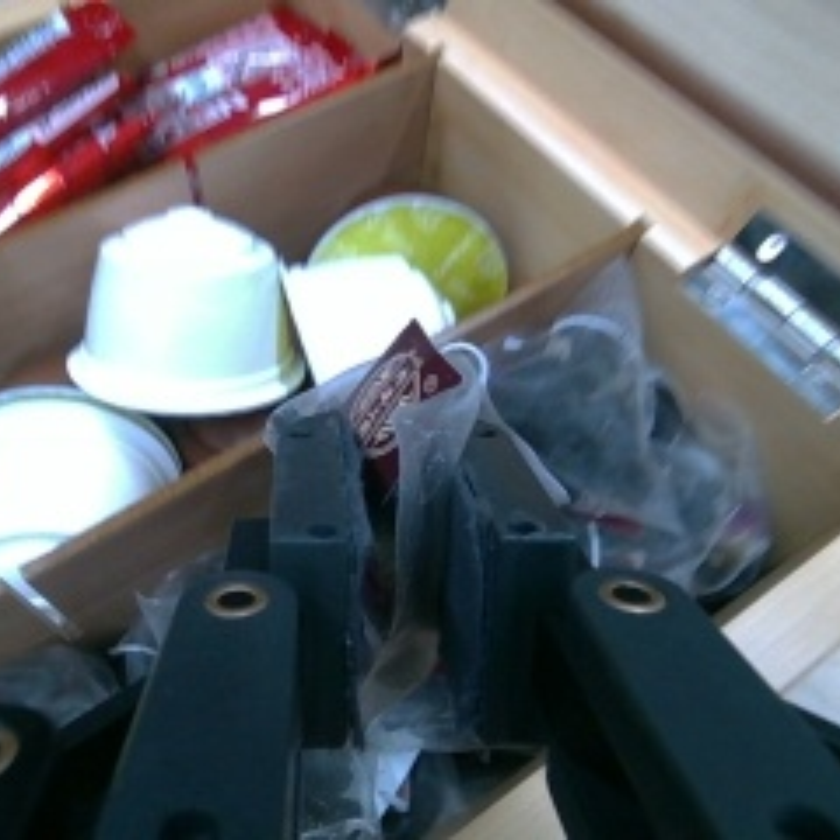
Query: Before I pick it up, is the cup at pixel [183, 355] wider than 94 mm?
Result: No
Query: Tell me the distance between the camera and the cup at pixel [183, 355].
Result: About 152 mm
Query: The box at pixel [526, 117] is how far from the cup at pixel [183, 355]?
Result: About 96 mm
